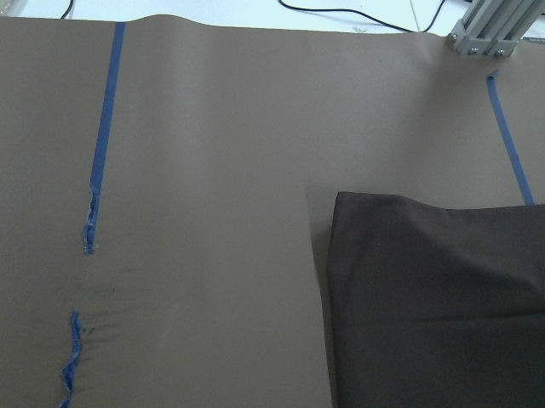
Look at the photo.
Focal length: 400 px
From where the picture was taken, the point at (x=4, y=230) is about twelve inches away.
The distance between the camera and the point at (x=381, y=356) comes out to twelve inches.
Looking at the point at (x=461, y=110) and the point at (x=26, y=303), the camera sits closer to the point at (x=26, y=303).
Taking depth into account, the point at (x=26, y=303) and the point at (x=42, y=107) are seven inches apart.
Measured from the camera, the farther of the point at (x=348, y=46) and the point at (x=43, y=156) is the point at (x=348, y=46).
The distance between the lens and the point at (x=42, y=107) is fourteen inches.
